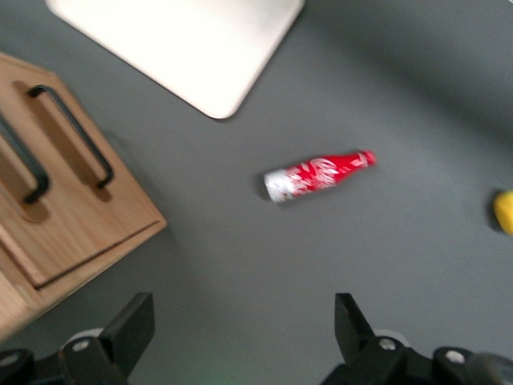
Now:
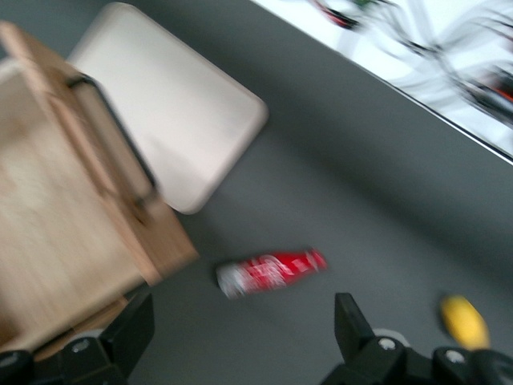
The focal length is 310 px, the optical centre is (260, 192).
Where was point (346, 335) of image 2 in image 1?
on the gripper
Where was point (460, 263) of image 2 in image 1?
out of view
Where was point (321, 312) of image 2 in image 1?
[371, 216]
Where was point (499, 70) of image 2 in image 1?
out of view
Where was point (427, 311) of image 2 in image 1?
[479, 209]
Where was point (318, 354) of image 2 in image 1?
[367, 257]
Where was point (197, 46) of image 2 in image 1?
out of view
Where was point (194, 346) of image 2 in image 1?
[240, 258]
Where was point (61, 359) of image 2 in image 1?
on the gripper
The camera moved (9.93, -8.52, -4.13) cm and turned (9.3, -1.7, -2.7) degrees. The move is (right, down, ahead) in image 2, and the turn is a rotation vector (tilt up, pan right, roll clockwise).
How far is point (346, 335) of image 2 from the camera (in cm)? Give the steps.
In image 1: it moves with the camera, so can't triangulate
Depth by eye ≈ 11.7 cm
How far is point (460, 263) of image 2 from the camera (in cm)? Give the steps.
In image 1: out of view, so can't triangulate
Depth by eye ≈ 57.7 cm
